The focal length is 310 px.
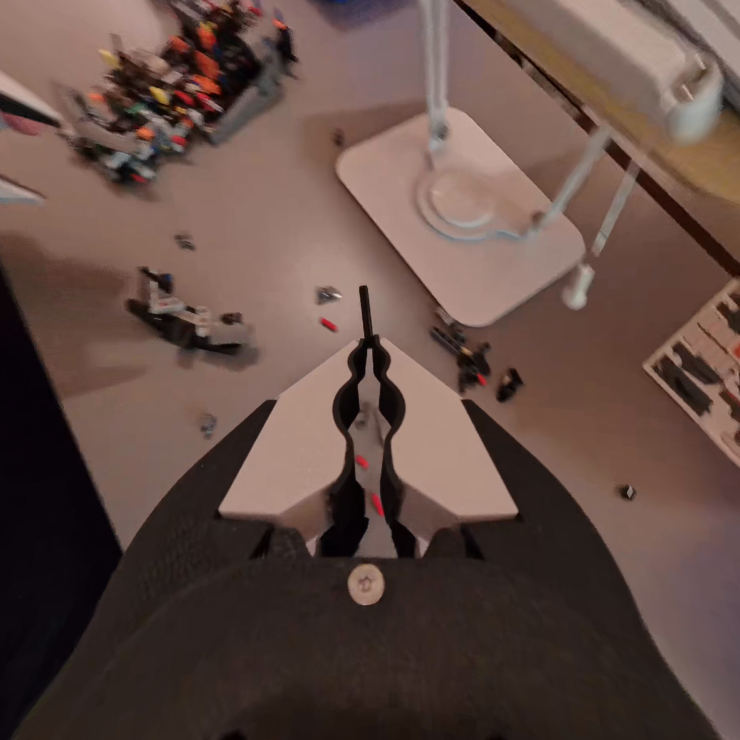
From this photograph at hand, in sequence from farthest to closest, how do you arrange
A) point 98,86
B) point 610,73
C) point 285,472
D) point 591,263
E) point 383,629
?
point 98,86, point 591,263, point 610,73, point 285,472, point 383,629

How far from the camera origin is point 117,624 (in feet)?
0.157

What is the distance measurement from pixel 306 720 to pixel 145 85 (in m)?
0.434

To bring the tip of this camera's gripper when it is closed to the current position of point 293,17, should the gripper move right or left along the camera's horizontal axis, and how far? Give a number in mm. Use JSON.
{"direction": "left", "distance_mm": 92}

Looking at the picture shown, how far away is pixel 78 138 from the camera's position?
28.7cm

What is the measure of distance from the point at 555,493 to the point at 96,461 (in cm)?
29.7

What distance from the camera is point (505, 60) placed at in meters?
0.376

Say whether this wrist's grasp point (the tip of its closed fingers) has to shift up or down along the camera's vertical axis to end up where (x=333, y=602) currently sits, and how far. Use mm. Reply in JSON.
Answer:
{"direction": "down", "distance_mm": 50}

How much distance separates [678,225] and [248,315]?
0.443 meters

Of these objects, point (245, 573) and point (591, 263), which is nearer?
point (245, 573)

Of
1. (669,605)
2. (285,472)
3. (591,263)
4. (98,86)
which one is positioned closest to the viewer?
(285,472)

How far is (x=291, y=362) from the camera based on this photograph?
0.858 ft

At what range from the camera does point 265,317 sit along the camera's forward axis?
0.271 meters

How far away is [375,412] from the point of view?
0.254m

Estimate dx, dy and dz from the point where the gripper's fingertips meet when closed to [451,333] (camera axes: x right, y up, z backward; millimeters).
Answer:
(72, 17, -123)

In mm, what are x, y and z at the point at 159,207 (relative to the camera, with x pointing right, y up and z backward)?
(-198, 153, -293)

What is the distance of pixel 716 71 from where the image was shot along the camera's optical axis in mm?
112

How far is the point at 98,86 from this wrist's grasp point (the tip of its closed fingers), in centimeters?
43.9

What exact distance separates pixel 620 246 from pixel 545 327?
0.423ft

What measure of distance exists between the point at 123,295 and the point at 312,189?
0.198 metres

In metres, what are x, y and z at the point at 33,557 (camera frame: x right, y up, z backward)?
(-0.245, -0.137, -0.226)

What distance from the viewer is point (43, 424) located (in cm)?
23.7

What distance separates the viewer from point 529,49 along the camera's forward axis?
15.3 centimetres

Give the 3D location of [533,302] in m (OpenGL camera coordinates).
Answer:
(0.153, 0.063, -0.291)

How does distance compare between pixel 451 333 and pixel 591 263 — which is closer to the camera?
pixel 451 333

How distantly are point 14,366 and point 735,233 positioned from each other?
2.252 feet

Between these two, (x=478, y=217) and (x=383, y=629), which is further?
(x=478, y=217)
